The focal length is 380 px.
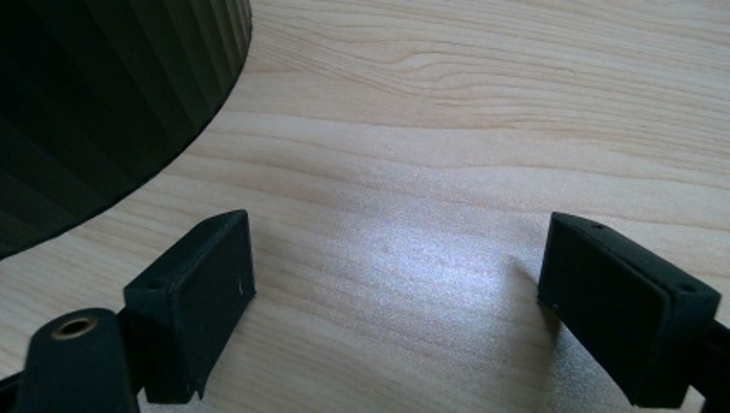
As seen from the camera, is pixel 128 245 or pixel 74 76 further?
pixel 128 245

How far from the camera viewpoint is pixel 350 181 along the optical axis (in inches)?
4.64

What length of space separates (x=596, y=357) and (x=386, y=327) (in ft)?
0.152

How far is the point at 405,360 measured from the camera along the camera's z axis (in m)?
0.093

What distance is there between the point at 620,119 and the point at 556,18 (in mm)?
57

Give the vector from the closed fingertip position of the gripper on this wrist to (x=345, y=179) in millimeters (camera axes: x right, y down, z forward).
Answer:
(-15, -15, 6)

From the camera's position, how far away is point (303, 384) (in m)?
0.090

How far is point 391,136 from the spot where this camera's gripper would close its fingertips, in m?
0.033

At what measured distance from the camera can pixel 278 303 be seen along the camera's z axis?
0.100m

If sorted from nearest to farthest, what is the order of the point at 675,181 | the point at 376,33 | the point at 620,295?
1. the point at 620,295
2. the point at 675,181
3. the point at 376,33

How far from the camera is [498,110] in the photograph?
132mm

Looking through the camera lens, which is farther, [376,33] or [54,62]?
[376,33]

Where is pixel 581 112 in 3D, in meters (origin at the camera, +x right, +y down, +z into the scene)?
(0.077, -0.033, 0.132)

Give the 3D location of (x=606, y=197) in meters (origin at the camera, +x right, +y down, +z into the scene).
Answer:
(0.076, -0.003, 0.116)

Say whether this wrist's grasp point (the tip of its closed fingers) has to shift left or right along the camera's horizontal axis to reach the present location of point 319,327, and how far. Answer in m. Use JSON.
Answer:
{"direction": "left", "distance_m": 0.020}

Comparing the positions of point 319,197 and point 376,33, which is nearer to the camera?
point 319,197

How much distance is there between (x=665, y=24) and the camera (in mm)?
156

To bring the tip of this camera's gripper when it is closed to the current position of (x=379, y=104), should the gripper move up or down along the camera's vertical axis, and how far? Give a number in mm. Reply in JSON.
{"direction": "up", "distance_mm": 43}

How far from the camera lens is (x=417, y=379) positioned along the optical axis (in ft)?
0.299

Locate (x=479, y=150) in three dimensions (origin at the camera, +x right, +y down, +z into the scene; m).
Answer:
(0.038, -0.018, 0.124)

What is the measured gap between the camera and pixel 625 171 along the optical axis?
121 mm

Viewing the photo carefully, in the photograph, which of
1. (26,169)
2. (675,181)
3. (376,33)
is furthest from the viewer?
(376,33)

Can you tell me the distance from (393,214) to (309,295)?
3.4cm

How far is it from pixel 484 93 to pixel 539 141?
0.088 feet

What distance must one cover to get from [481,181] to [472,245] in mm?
22

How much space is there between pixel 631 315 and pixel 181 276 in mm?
76

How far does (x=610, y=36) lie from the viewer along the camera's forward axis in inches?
5.98
